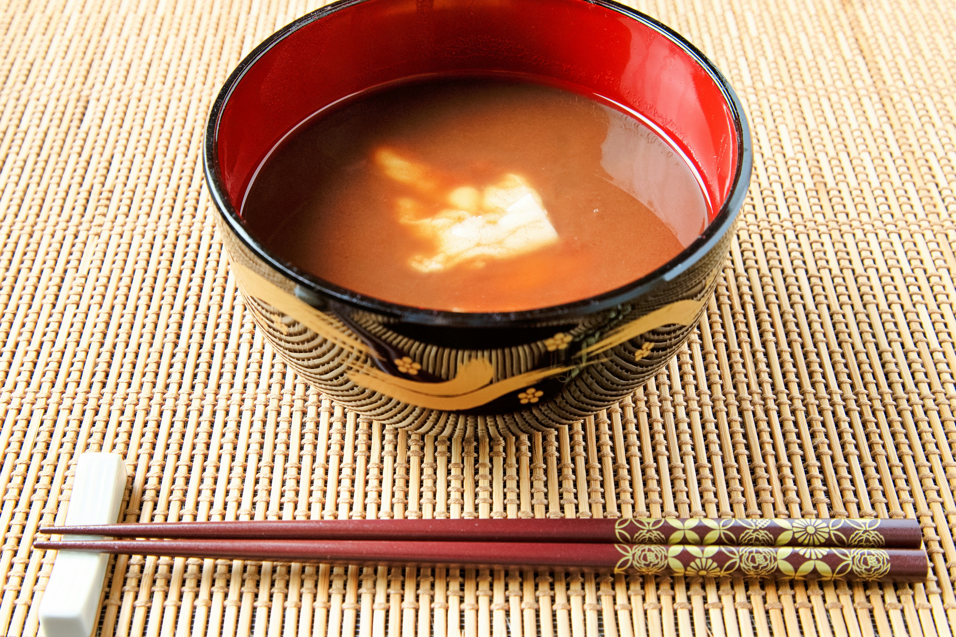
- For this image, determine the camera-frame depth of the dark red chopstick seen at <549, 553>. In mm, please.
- Roughly 280 mm.
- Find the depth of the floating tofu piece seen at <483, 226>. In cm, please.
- Depth: 31.0 cm.
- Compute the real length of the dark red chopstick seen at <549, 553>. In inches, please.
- I'd say 8.5 in.
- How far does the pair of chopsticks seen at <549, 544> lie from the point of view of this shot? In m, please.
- Its depth is about 0.282 m.
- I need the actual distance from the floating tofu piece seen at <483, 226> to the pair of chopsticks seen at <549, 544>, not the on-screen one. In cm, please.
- 8.7 cm or so.
